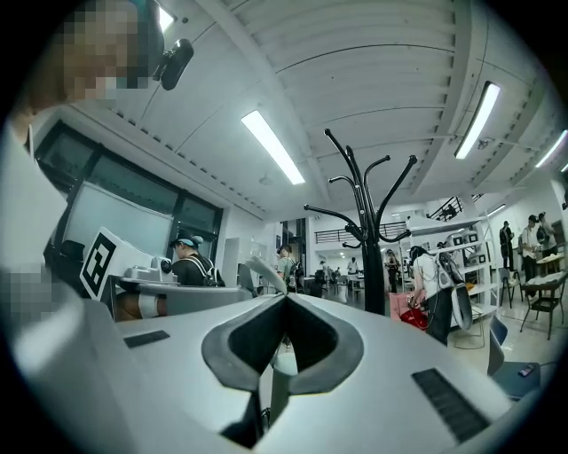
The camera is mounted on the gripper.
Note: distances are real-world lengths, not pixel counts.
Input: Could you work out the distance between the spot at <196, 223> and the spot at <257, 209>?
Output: about 1.6 metres
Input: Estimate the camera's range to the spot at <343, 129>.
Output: about 1.4 metres
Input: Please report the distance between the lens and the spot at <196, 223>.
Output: about 2.4 metres
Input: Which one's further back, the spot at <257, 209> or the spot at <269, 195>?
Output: the spot at <257, 209>
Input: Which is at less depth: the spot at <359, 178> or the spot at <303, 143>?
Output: the spot at <359, 178>
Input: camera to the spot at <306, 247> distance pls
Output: about 4.9 metres
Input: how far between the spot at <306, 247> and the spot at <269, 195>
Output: about 2.7 metres
